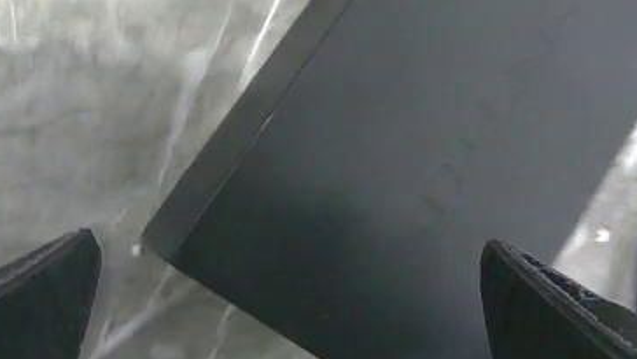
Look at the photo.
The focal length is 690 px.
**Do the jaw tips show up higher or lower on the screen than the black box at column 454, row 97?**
lower

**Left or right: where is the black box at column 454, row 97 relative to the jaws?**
right

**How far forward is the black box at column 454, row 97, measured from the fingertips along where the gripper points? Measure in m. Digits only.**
0.043

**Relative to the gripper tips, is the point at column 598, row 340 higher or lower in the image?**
lower

